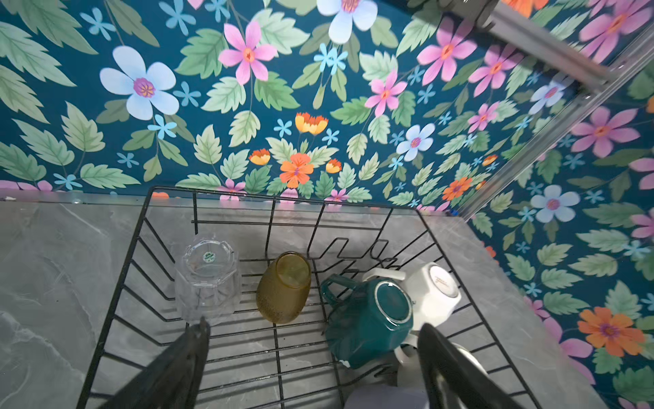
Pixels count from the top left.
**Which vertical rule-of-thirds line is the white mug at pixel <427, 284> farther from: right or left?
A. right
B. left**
B

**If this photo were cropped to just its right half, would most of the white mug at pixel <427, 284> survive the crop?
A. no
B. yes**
B

